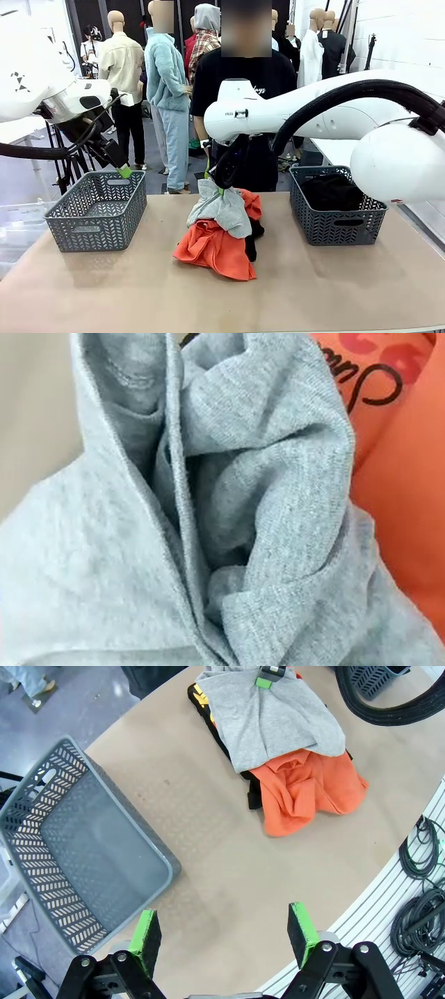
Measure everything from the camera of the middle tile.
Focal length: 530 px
As the crow flies, the surface at (48,341) to the surface at (294,590) is 20.1 cm.
As the crow flies, the surface at (422,579) to the surface at (5,536) is 15.1 cm.
As the crow flies, the surface at (74,563) to the surface at (236,544) is 6.2 cm.
